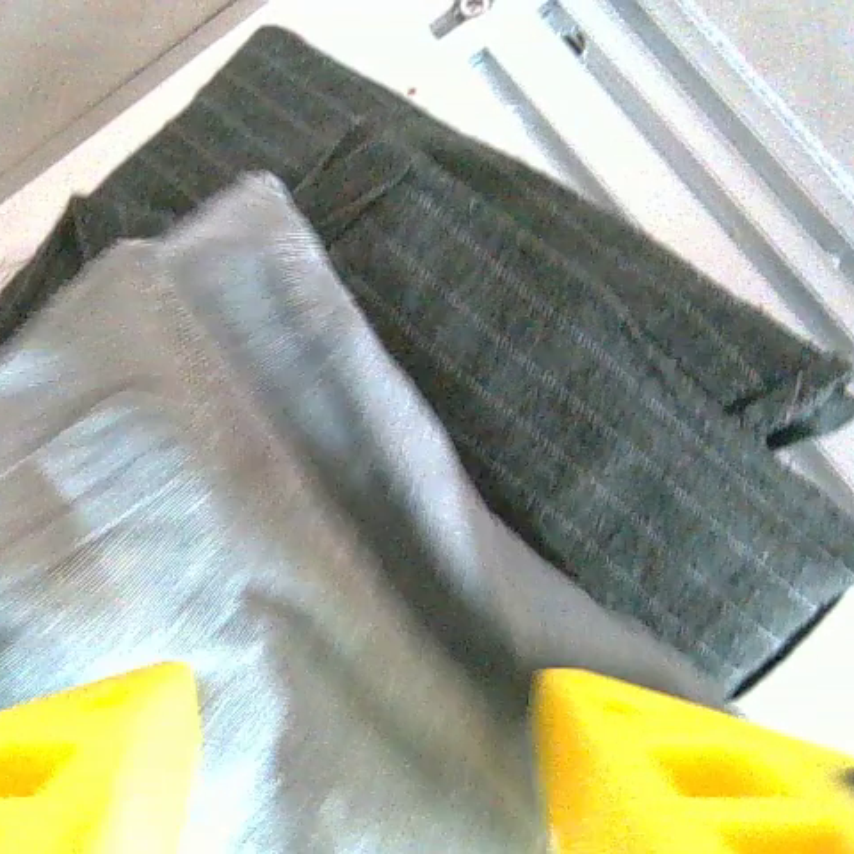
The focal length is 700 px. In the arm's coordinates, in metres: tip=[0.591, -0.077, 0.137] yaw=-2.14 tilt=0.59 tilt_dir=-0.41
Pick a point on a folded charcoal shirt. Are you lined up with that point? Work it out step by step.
Folded charcoal shirt: at (611, 410)
Spot straight below the gripper: (374, 684)
Gap right in the image ≈ 0.048 m
Gap up in the image ≈ 0.050 m
Image right, in the arm's axes = (cos(yaw), sin(yaw)) = (cos(-2.14), sin(-2.14)) = (-0.539, -0.842)
Image up, in the arm's axes = (-sin(yaw), cos(yaw)) = (0.842, -0.539)
Move = gap right × image right + gap up × image up = 0.048 × (-0.539, -0.842) + 0.050 × (0.842, -0.539) = (0.016, -0.067) m
New position = tip + move = (0.591, -0.077) + (0.016, -0.067) = (0.607, -0.144) m
Length of the move = √(0.016² + (-0.067)²) = 0.069 m
Lined up (within 0.02 m)? 0.069 ≥ 0.02, so no
